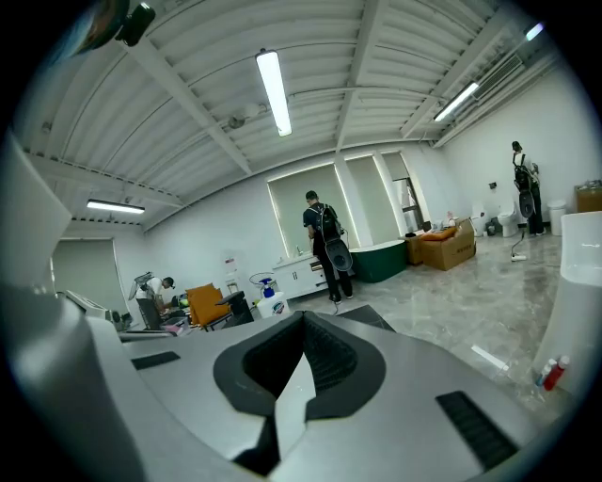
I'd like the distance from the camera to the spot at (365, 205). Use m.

2.98

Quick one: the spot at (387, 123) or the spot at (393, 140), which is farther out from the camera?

spot at (393, 140)

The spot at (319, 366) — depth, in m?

0.08

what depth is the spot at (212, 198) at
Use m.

2.99

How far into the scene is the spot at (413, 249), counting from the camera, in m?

2.18

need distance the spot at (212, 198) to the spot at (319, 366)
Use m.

3.82

